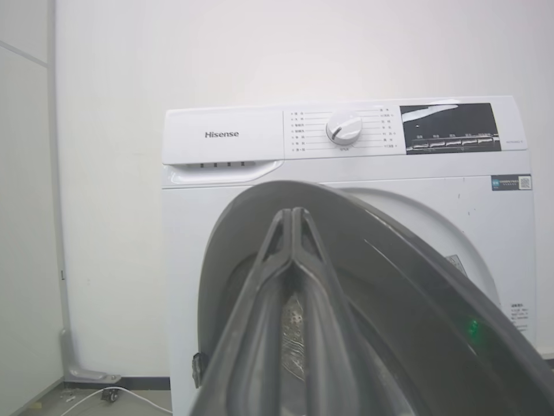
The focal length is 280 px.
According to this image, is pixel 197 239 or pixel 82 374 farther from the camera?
pixel 82 374

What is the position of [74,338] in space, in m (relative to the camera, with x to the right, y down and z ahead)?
(-0.777, 0.501, 1.126)

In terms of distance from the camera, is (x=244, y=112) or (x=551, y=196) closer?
(x=244, y=112)

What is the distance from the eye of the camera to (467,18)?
0.947m

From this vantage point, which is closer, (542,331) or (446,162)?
(446,162)

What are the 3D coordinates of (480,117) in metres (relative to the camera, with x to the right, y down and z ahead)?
(0.334, -0.148, 0.434)

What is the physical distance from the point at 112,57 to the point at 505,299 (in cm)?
134.7

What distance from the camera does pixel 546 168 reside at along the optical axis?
957 millimetres

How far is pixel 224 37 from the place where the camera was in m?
1.017

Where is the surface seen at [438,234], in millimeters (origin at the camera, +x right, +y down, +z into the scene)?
(262, 44, 446)

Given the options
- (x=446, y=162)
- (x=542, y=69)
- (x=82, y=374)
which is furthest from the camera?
(x=82, y=374)

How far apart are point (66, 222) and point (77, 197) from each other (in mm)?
106

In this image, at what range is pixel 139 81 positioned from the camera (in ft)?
3.439

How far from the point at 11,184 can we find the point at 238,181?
34.80 inches

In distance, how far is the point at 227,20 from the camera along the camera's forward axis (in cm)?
101.2

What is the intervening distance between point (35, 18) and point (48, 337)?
1.123 m

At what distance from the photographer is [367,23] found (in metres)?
0.976

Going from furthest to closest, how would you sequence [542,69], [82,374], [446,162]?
[82,374] → [542,69] → [446,162]

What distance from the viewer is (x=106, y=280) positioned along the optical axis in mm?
1099

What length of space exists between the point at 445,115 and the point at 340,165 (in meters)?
0.195

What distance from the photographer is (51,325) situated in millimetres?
1072

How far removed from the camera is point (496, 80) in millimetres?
952

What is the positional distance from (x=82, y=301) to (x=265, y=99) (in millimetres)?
1015
